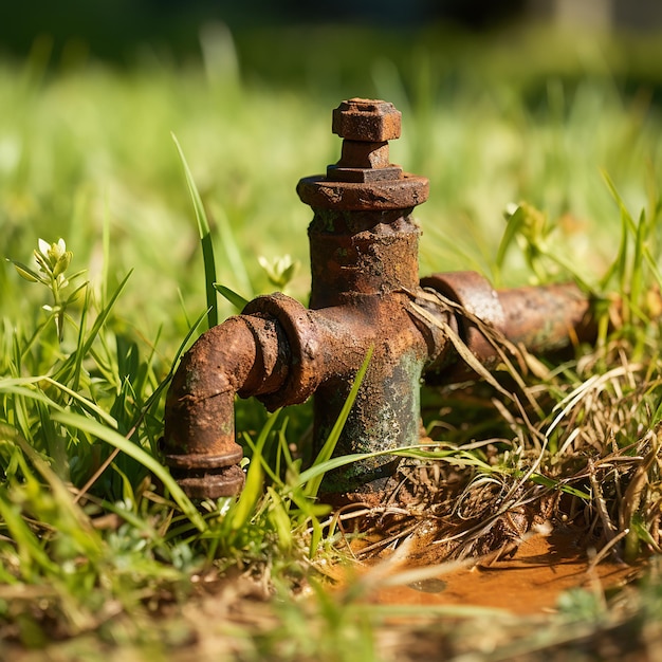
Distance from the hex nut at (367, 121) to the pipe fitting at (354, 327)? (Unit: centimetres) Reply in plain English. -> A string stretched from the pipe fitting at (354, 327) to the hex nut at (367, 121) would measure 9 cm.
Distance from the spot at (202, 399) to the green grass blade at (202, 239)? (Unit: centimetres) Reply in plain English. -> A string stretched from the green grass blade at (202, 239) to the spot at (202, 399) would measure 10 cm.
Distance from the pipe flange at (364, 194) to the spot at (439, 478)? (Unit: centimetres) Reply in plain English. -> A string stretched from the spot at (439, 478) to the pipe flange at (364, 194) would measure 14 cm.
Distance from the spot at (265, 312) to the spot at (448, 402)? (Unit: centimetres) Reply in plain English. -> A string stretched from the spot at (448, 402) to the spot at (265, 312) would measure 14 cm.
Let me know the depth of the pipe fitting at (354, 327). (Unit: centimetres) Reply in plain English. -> From the lens, the pipe fitting at (354, 327) is about 65 cm away.
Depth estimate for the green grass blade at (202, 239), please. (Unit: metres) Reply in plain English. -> The green grass blade at (202, 239) sits 0.69 m from the camera.
